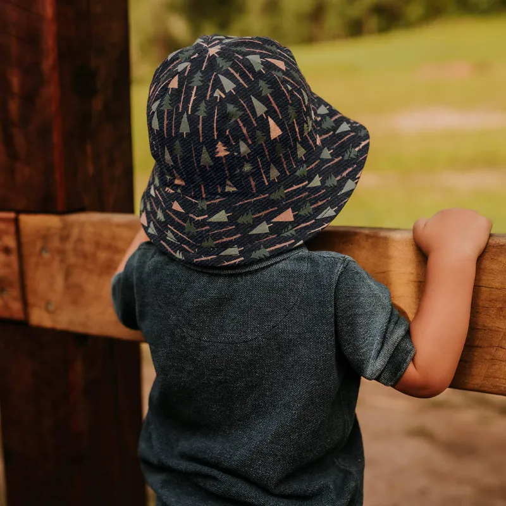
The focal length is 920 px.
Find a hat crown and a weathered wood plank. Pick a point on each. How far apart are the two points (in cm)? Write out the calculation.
Hat crown: pixel (226, 114), depth ≈ 80.5 cm
Weathered wood plank: pixel (74, 271), depth ≈ 109.6 cm
Difference in the image plane ≈ 23.7 cm
Depth difference = 109.6 − 80.5 = 29.1 cm
Straight-line distance = √(difference in the image plane² + depth difference²) = √(23.7² + 29.1²) = 37.5 cm
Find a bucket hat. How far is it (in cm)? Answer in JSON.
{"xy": [243, 154], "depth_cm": 80.9}
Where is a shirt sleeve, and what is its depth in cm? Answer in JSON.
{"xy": [370, 326], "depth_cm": 80.5}
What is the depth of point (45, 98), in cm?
107.8
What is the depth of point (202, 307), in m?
0.859
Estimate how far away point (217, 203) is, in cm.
82.4
